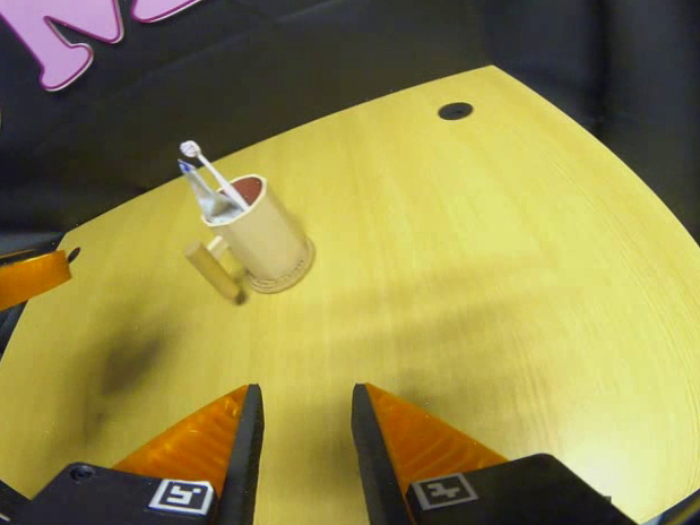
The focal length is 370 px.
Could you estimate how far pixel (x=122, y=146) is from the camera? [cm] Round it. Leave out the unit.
55
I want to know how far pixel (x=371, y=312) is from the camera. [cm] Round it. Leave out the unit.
32
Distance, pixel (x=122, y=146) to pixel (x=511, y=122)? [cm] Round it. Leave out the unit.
66
